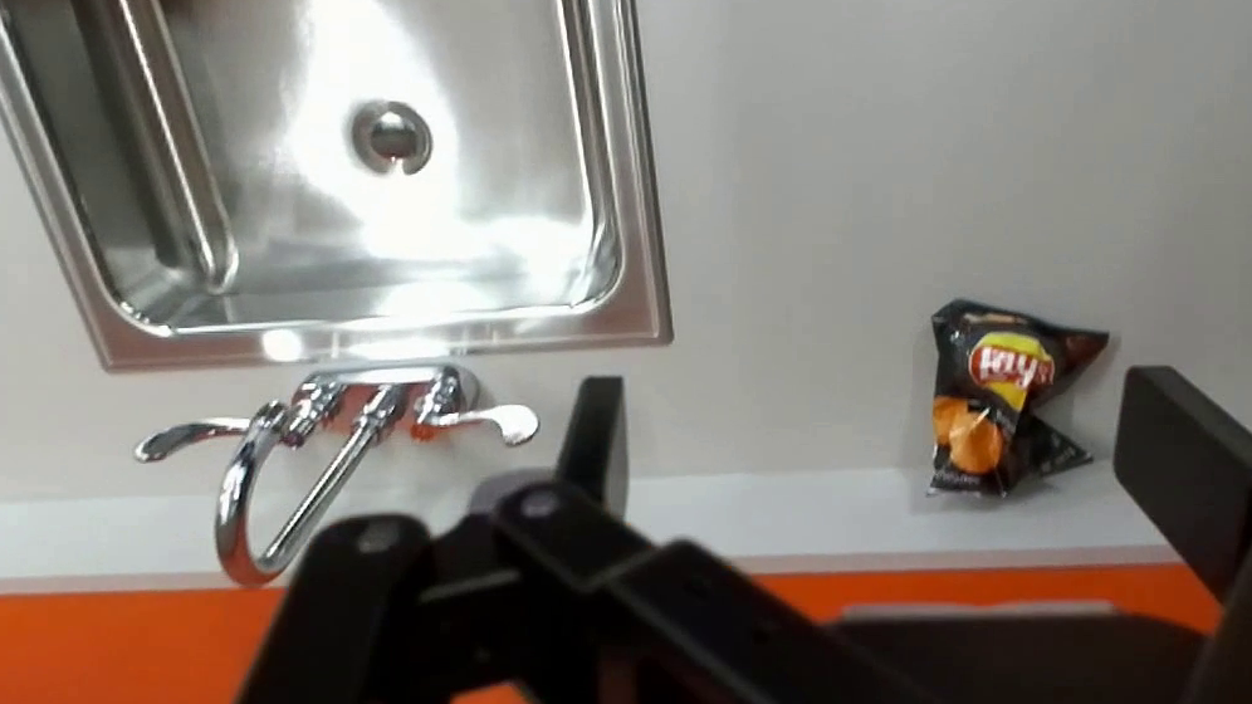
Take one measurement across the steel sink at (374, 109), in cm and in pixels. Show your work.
Physical size ≈ 48.5 cm
Edge pixels: (7, 133), (644, 92)
Apparent size = √((644 − 7)² + (133 − 92)²) = 638 px
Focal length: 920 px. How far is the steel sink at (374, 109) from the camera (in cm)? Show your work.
Depth = focal length × physical size ÷ apparent size = 920 × 48.5 ÷ 638 = 69.9 cm
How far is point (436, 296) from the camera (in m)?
0.767
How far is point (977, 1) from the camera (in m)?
0.603
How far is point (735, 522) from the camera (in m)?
0.719
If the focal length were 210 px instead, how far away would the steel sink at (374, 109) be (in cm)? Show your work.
Depth = focal length × physical size ÷ apparent size = 210 × 48.5 ÷ 638 = 16.0 cm
